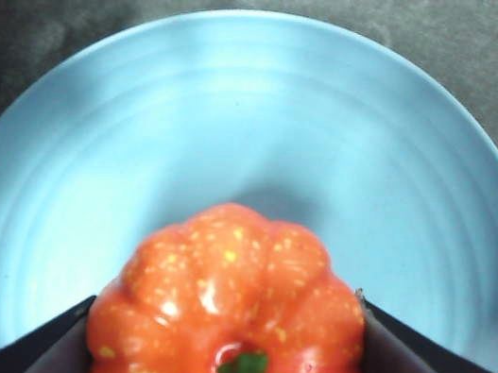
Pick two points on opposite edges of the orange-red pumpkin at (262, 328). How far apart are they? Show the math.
Physical span ≈ 7.1 cm
Edge pixels: (87, 328), (363, 328)
Span in the image = 363 - 87 = 276 px
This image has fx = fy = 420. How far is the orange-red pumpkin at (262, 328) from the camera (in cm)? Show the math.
Distance from the camera = focal length × physical span / span in the image = 420 × 7.1 / 276 = 10.8 cm
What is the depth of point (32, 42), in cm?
16.5
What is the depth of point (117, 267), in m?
0.163
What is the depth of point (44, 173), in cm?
15.5
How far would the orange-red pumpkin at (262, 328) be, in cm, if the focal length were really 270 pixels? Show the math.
Distance from the camera = focal length × physical span / span in the image = 270 × 7.1 / 276 = 6.9 cm
